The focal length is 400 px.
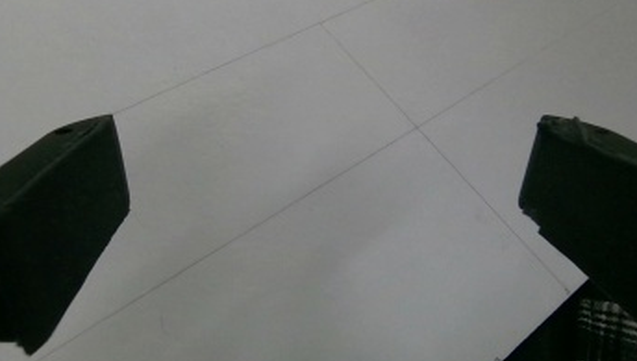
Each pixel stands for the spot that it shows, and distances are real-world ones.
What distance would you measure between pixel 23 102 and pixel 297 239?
16.2cm

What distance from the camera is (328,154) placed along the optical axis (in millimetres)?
211

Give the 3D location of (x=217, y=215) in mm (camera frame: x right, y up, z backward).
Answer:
(-48, -17, -189)

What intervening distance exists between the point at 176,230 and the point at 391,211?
10.3 centimetres

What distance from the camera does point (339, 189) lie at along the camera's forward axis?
203 mm

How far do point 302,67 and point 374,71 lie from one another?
0.043m

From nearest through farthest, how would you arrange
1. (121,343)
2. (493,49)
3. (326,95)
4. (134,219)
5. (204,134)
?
(121,343)
(134,219)
(204,134)
(326,95)
(493,49)

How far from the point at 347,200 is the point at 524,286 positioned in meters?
0.091

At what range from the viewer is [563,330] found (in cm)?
18.8

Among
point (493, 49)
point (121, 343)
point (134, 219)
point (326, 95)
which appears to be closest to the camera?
point (121, 343)

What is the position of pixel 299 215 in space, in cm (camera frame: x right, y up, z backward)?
(-1.0, -1.7, -19.4)

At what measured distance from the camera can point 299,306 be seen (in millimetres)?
176

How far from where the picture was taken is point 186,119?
0.210 meters

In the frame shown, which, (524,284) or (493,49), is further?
(493,49)

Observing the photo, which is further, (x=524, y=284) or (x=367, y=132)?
(x=367, y=132)

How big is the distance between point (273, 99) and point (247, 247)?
0.085 m

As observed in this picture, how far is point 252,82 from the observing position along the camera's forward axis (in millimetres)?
226

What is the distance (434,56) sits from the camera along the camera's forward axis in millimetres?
250

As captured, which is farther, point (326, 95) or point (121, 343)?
point (326, 95)

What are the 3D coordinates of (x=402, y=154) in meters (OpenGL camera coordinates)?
(0.044, 0.014, -0.216)

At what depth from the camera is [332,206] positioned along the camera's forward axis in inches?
7.82

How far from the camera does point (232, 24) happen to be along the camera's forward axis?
0.798ft

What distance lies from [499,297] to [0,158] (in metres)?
0.246
